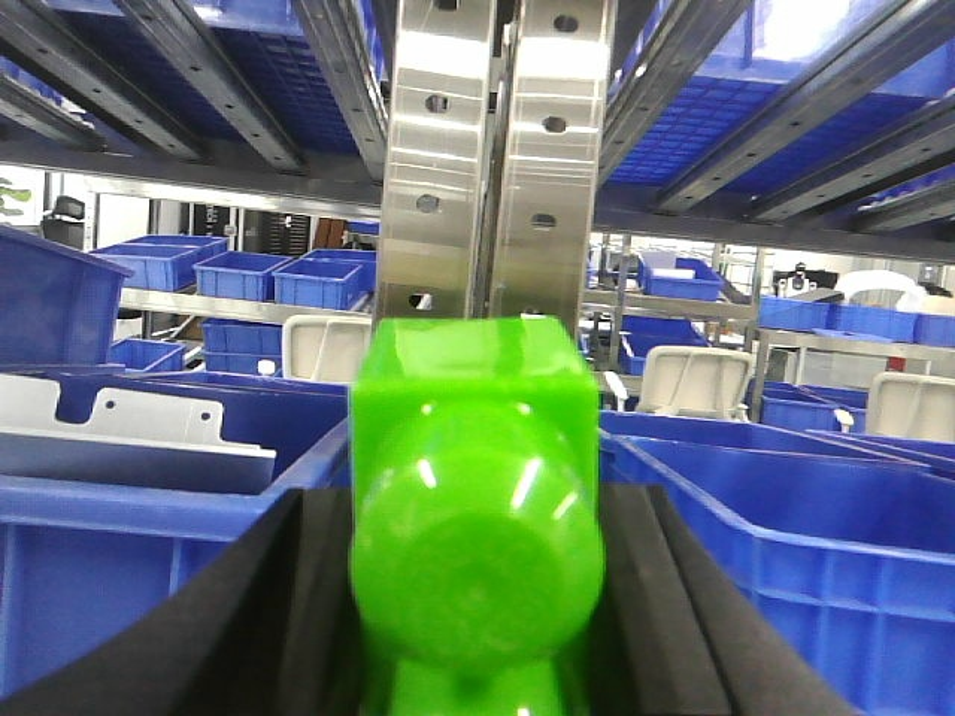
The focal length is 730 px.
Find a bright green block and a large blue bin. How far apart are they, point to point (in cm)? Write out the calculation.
Bright green block: pixel (479, 551), depth: about 8.2 cm
Large blue bin: pixel (94, 552), depth: about 28.0 cm
Offset in the image plane: about 15.3 cm
Depth offset = 28.0 - 8.2 = 19.8 cm
Distance = sqrt(offset in the image plane^2 + depth offset^2) = sqrt(15.3^2 + 19.8^2) = 25.0 cm
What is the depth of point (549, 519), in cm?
8.4
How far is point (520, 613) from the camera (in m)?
0.08
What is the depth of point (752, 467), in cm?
76.1
